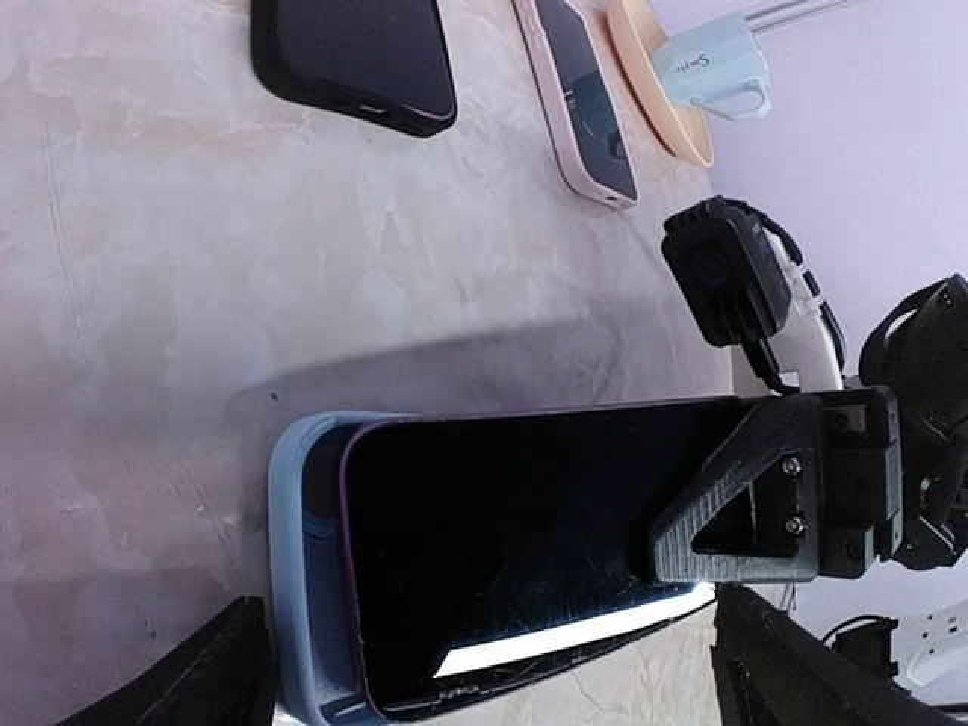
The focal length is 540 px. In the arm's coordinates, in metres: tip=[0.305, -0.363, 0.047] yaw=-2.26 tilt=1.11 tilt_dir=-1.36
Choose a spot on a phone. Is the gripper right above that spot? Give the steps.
Phone: pixel (371, 61)
Going straight down, the gripper lands at: (429, 620)
Gap right in the image ≈ -0.022 m
Gap up in the image ≈ 0.149 m
Image right, in the arm's axes = (cos(yaw), sin(yaw)) = (cos(-2.26), sin(-2.26)) = (-0.636, -0.772)
Image up, in the arm's axes = (-sin(yaw), cos(yaw)) = (0.772, -0.636)
Move = gap right × image right + gap up × image up = -0.022 × (-0.636, -0.772) + 0.149 × (0.772, -0.636) = (0.129, -0.078) m
Goal = tip + move = (0.305, -0.363) + (0.129, -0.078) = (0.434, -0.441) m
Distance to move = √(0.129² + (-0.078)²) = 0.151 m
Lined up (within 0.02 m)? 0.151 ≥ 0.02, so no
